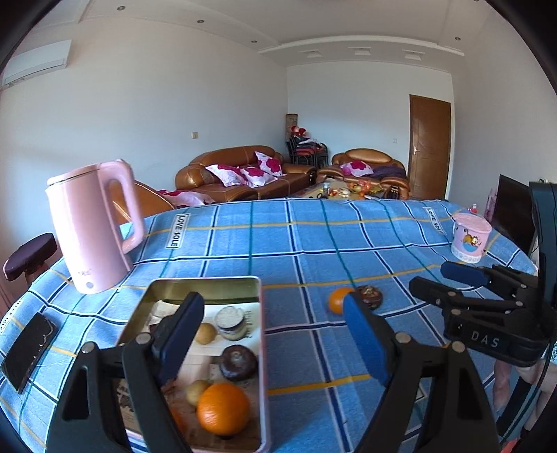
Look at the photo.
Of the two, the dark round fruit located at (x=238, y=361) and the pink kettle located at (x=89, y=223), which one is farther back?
The pink kettle
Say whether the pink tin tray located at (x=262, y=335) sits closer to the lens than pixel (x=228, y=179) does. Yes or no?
Yes
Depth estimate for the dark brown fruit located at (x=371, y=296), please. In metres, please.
About 0.248 metres
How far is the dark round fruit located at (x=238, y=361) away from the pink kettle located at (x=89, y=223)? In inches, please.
About 12.3 inches
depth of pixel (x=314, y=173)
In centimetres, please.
About 348.5 centimetres
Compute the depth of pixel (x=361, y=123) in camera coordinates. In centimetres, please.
About 345.4 centimetres
